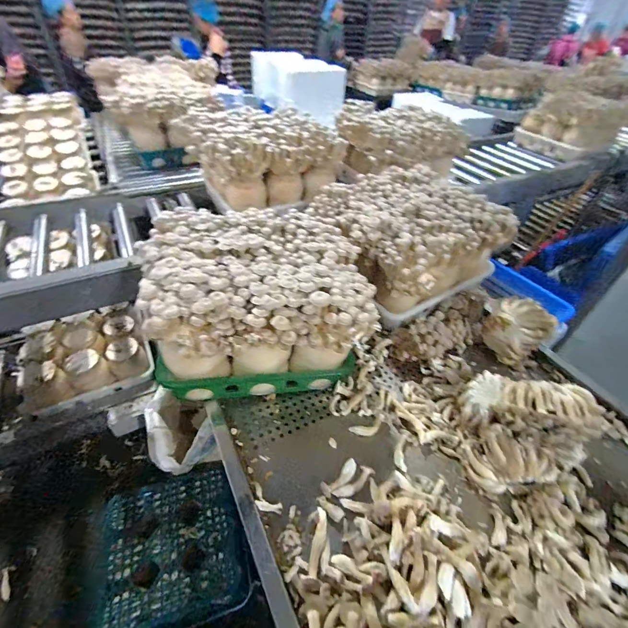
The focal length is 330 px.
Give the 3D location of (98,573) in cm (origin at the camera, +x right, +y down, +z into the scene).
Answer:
(-71.4, 86.2, 109.4)

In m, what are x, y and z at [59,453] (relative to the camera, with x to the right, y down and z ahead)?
(-1.099, 0.604, 1.425)

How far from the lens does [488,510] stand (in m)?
0.645

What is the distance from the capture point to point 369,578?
50.9 centimetres

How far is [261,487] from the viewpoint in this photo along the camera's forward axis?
2.159ft

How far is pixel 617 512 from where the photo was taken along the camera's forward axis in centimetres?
64.9

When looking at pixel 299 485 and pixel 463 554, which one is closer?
pixel 463 554

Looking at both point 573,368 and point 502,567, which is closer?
point 502,567

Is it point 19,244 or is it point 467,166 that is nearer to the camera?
point 19,244

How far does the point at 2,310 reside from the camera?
0.966 m

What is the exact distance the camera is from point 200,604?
1053 millimetres

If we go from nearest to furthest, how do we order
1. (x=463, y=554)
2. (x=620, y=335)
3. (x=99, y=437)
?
(x=463, y=554), (x=620, y=335), (x=99, y=437)

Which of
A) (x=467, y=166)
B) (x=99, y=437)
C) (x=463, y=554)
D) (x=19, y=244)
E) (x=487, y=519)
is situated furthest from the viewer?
(x=467, y=166)

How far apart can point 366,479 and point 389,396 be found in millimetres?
205

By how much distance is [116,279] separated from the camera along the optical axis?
108.3 cm

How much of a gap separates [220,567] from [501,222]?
4.626ft

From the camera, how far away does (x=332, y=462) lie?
0.729m

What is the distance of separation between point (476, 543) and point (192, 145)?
1.352 metres

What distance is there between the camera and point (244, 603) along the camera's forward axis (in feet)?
3.567

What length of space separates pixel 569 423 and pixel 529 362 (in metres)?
0.367

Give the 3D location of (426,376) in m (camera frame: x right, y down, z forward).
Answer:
(0.303, 0.166, 0.883)

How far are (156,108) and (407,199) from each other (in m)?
1.301

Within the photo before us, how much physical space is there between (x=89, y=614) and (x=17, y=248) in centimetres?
158.3
